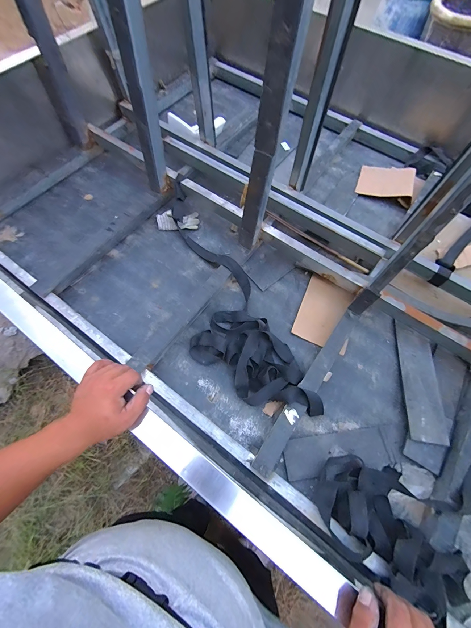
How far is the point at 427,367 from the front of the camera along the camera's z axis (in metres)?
0.84

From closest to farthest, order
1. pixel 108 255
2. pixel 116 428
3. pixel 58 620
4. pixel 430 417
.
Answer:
pixel 58 620 → pixel 116 428 → pixel 430 417 → pixel 108 255

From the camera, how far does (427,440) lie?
2.421ft

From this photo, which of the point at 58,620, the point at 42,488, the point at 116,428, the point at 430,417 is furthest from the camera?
the point at 42,488

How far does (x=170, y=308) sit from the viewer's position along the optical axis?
92.0 centimetres

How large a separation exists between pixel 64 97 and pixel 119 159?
10.19 inches

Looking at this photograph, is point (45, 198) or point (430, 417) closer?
point (430, 417)

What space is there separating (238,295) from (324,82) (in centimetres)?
62.6

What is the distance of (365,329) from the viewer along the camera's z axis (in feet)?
2.97

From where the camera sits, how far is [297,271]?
1003mm

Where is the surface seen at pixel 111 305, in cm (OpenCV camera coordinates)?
(-42.2, -3.0, 91.8)

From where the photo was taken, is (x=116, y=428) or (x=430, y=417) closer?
(x=116, y=428)

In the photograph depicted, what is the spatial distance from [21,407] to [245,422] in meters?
1.15

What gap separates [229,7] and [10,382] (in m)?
2.00

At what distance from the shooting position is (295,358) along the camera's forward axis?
0.87 m

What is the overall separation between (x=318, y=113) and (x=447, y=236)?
2.250 feet

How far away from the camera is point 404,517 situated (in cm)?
70.2

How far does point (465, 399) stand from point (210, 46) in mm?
1841

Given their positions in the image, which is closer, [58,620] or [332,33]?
[58,620]

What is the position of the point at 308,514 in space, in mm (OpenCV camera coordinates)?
(173, 479, 643)

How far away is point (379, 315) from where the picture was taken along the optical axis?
908mm

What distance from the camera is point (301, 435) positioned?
0.77 metres

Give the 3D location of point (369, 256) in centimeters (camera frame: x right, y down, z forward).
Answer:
(48.9, -20.8, 98.5)
